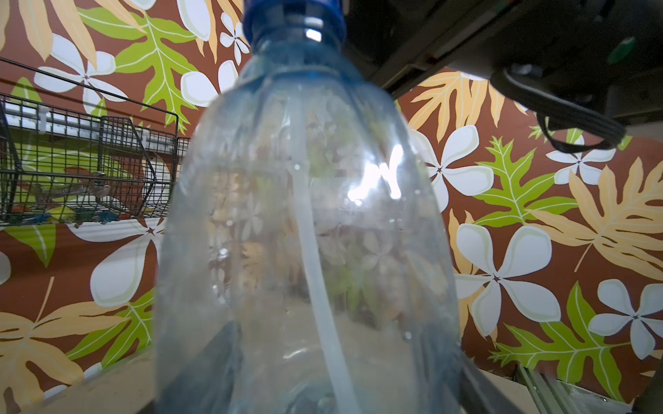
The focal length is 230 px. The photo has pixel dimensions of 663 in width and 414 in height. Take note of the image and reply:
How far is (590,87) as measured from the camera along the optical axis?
11.5 cm

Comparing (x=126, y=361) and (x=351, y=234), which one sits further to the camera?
(x=126, y=361)

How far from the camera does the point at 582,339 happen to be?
1.622ft

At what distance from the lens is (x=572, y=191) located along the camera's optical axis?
0.49m

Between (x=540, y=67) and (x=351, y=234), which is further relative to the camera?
(x=540, y=67)

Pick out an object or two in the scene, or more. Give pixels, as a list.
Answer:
- collar (294, 14)

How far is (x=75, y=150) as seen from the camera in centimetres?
35.2

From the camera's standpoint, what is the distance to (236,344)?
0.202 feet

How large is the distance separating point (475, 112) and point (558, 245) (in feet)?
1.08

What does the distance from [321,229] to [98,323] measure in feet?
1.89

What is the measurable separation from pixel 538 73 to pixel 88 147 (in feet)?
1.77

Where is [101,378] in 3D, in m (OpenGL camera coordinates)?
(-0.384, -0.273, -0.388)

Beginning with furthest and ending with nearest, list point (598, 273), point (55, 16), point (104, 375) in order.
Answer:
point (598, 273), point (104, 375), point (55, 16)

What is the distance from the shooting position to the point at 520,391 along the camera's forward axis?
18.66 inches

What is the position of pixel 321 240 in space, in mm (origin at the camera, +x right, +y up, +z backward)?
(-2, -9, -63)

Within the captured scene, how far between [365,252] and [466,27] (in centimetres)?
7.2

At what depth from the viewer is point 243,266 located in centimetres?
6.2

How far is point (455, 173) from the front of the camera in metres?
0.58
